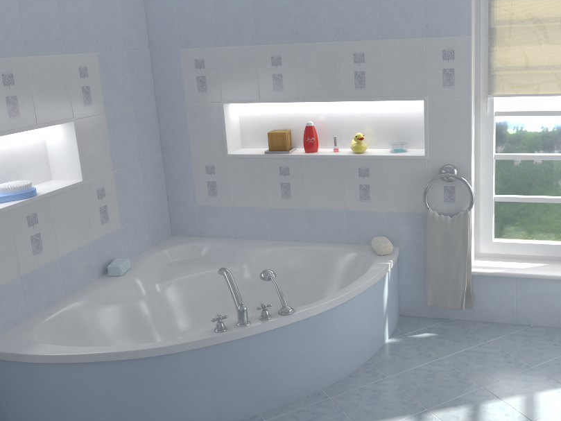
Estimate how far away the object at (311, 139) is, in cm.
377.1
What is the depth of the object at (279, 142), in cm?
385.0
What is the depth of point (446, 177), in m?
3.494
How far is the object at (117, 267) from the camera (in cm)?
348.8
